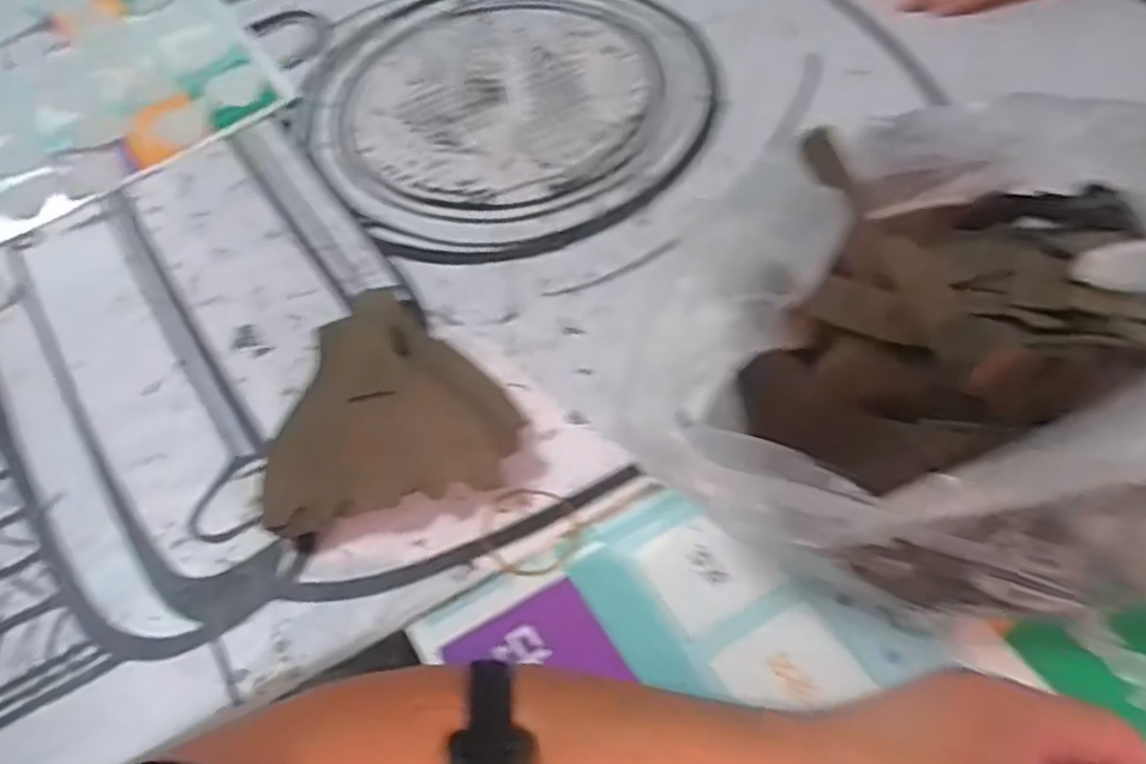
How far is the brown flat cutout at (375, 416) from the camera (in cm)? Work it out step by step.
Endpoints: (268, 445), (522, 445)
Actual size ~ 16.5 cm
Size in pixels = 522 - 268 = 254 px
Focal length ~ 730 px
Depth = focal length * actual size / size in pixels = 730 * 16.5 / 254 = 47.4 cm
